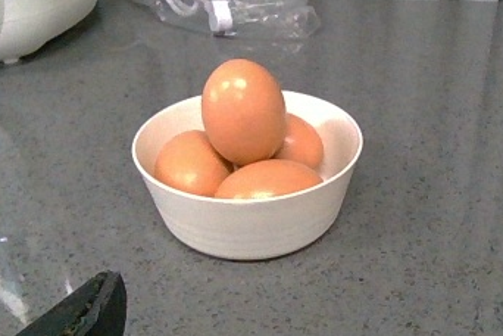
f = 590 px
How much do the fingers need to go left or right to get in line with the egg at pixel column 243, row 109?
1. 38 mm to the right
2. 38 mm to the left
-> 2.
Along the gripper's pointing direction, would the egg at pixel column 243, row 109 lie beyond a 250 mm advance?
1. Yes
2. No
-> 2.
